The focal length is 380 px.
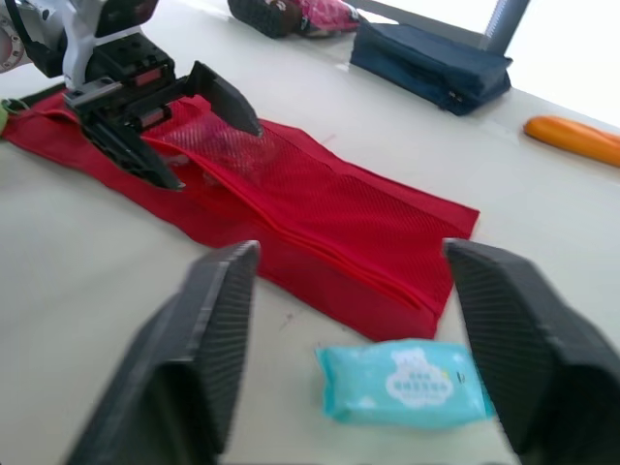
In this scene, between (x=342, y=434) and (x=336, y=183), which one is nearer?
(x=342, y=434)

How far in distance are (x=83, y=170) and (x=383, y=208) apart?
273 millimetres

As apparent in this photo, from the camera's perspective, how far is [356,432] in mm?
205

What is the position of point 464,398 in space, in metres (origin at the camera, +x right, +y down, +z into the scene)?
(0.086, 0.093, 0.208)

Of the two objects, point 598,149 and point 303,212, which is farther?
point 598,149

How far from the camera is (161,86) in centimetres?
27.7

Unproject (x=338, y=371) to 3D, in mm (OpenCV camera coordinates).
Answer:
(16, 79, 213)

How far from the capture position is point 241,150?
0.37 m

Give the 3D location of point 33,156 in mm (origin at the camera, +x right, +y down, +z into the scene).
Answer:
(-258, -70, 345)

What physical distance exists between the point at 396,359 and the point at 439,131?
1.189 ft

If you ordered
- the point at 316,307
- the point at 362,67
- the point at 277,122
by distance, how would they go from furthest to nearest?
the point at 362,67, the point at 277,122, the point at 316,307

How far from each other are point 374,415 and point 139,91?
25.9cm

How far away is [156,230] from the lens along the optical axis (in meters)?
0.30

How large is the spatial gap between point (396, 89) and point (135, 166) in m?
0.44

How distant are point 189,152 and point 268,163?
7.5 centimetres

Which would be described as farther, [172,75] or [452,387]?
[172,75]

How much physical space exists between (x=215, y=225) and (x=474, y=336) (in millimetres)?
249

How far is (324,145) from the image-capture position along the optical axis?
41.8cm

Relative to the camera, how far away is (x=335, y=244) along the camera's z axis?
302 mm

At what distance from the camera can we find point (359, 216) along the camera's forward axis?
1.109 ft

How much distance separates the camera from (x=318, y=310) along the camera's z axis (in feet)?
0.86

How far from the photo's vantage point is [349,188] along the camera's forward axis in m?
0.36

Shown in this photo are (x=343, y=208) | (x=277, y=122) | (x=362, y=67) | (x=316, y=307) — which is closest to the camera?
(x=316, y=307)
